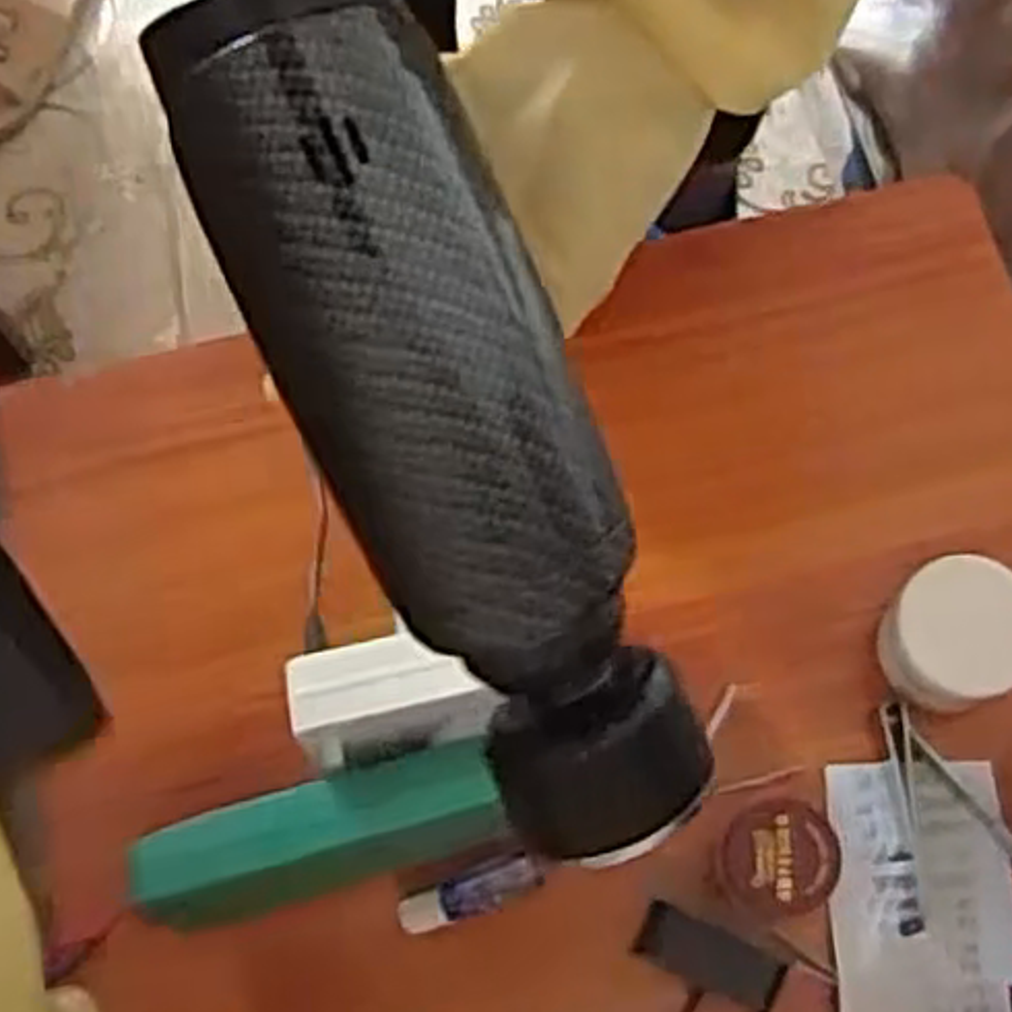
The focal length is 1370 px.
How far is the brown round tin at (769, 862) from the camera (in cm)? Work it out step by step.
Edge pixels: (777, 800), (776, 925)
True size ≈ 4.5 cm
Size in pixels = √((777 − 776)² + (925 − 800)²) = 125 px
Depth = focal length × true size ÷ size in pixels = 1370 × 4.5 ÷ 125 = 49.3 cm
